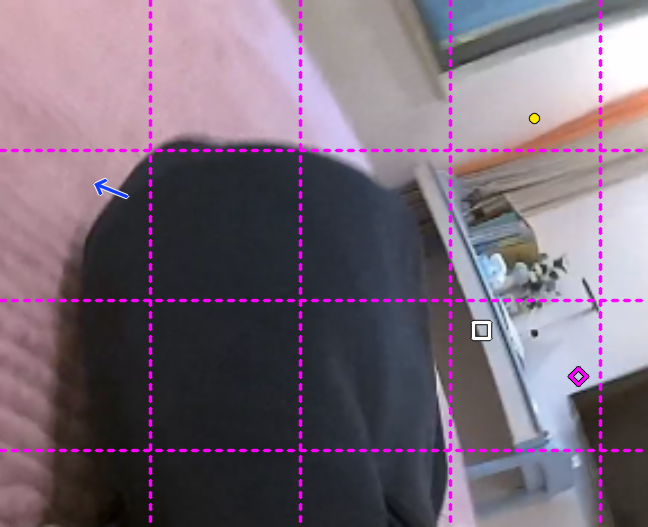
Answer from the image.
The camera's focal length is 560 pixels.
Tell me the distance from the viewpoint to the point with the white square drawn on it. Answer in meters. 1.9 m
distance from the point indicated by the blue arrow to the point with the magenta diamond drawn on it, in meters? 2.3 m
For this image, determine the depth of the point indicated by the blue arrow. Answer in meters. 0.2 m
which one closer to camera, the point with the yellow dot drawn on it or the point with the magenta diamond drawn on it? the point with the magenta diamond drawn on it
